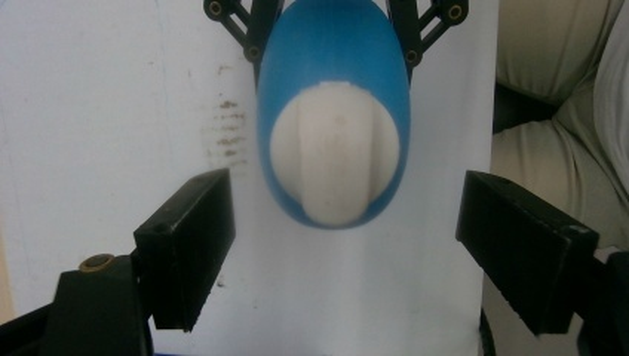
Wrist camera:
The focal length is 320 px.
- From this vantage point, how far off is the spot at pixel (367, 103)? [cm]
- Looks like 7.9cm.
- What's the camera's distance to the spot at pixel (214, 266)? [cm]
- I'd estimate 8.9cm.
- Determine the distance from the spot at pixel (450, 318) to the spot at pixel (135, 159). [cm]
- They're about 34.8cm apart.
